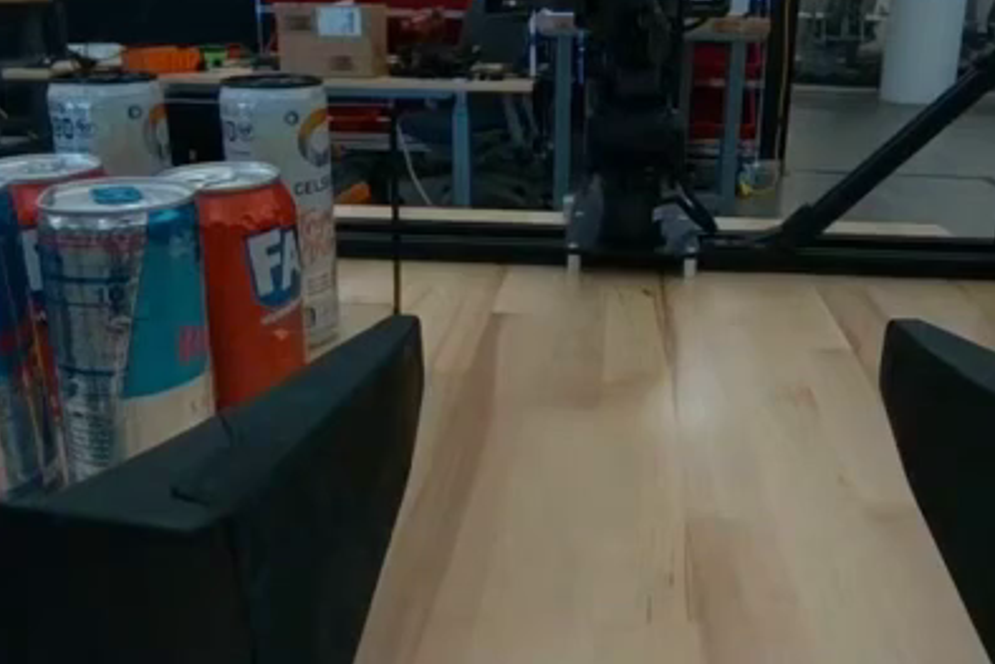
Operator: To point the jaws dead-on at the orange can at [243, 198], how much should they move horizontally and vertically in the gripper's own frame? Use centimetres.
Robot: 16.7 left, then 5.7 down
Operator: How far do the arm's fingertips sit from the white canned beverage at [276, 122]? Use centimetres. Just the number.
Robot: 38.9
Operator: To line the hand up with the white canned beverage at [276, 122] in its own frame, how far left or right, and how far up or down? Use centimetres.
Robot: 18.7 left, then 4.5 down
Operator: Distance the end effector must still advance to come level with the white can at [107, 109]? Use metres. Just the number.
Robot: 0.331
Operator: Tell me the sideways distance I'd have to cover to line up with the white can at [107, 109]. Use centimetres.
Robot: 27.4 left
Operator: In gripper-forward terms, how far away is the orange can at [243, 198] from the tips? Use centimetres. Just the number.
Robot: 24.3
